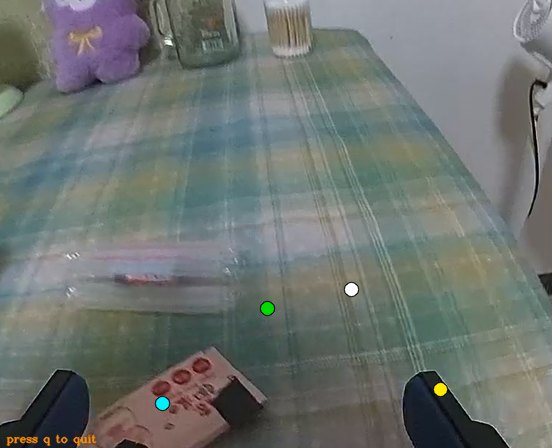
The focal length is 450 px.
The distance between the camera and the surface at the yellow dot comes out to 10 cm.
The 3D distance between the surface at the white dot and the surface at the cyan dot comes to 11 cm.
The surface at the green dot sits 23 cm from the camera.
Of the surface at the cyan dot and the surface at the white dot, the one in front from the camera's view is the surface at the cyan dot.
